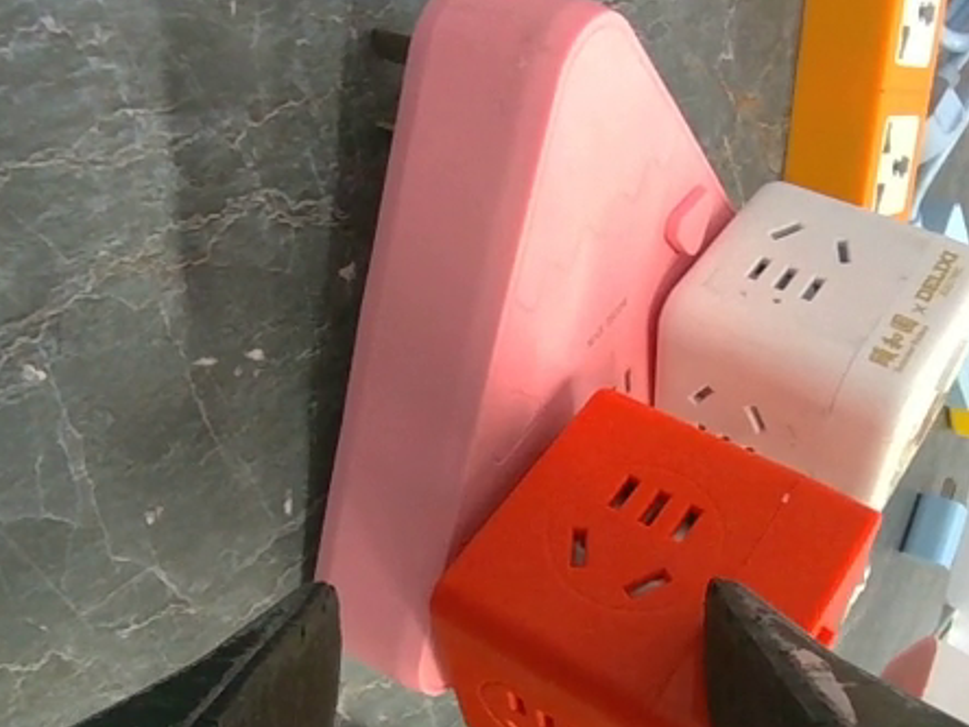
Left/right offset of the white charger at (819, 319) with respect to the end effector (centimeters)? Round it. Just about 6 cm to the right.
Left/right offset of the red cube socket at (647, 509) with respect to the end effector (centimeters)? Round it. Just about 2 cm to the right.
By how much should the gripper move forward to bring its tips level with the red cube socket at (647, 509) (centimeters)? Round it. Roughly 2 cm ahead of the tips.
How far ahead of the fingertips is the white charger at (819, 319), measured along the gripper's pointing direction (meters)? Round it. About 0.07 m, forward only.
